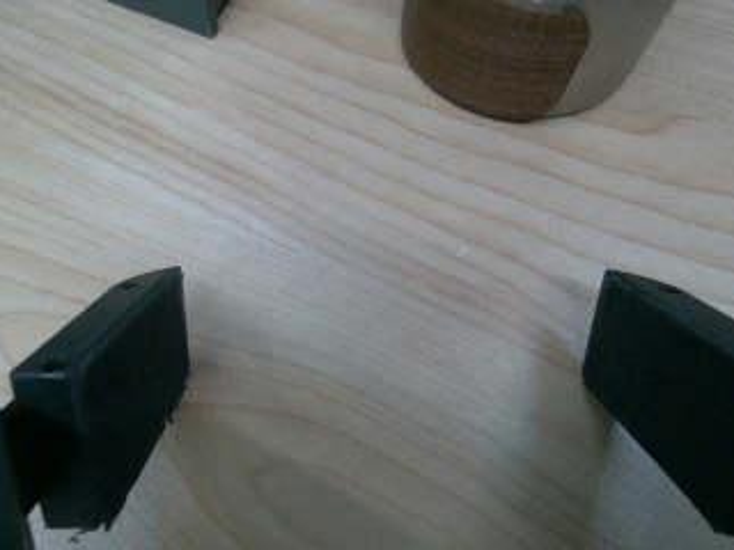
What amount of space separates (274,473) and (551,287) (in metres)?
0.07

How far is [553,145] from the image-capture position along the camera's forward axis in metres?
0.13

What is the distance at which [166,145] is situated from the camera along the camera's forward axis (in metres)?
0.13

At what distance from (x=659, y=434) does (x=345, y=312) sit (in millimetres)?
59

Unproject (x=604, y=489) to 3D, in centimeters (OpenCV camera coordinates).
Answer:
(4.3, 3.9, 9.4)

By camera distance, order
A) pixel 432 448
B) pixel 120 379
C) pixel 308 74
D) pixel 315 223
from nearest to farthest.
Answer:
pixel 120 379, pixel 432 448, pixel 315 223, pixel 308 74

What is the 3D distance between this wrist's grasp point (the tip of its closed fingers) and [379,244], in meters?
0.02

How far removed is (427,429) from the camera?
0.10 m

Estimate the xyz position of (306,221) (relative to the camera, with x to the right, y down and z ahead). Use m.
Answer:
(-0.015, -0.013, 0.117)

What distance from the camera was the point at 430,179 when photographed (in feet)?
0.41

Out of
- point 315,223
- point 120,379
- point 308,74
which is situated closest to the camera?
point 120,379

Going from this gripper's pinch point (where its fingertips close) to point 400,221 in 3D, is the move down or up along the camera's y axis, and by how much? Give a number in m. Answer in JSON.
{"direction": "up", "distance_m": 0.021}

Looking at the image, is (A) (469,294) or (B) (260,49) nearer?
(A) (469,294)

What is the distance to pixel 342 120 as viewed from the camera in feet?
0.44

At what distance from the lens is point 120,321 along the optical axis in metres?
0.07

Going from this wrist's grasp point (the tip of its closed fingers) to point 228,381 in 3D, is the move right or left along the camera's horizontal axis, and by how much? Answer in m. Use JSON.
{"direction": "left", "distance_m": 0.030}

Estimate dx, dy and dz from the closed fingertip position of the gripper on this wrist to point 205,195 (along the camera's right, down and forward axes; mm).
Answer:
(-41, -28, 7)

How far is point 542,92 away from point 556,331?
0.06 m

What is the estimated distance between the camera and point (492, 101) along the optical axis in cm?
12.9

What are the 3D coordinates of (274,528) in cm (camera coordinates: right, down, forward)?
(-1.7, 4.5, 8.7)

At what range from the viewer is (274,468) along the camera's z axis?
0.09 m

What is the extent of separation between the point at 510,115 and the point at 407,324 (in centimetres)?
6.5

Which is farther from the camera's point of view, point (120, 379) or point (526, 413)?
point (526, 413)

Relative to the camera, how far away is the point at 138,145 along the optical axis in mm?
126

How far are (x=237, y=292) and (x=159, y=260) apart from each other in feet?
0.07

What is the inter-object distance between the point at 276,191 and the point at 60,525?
82 millimetres

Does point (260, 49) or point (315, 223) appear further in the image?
point (260, 49)
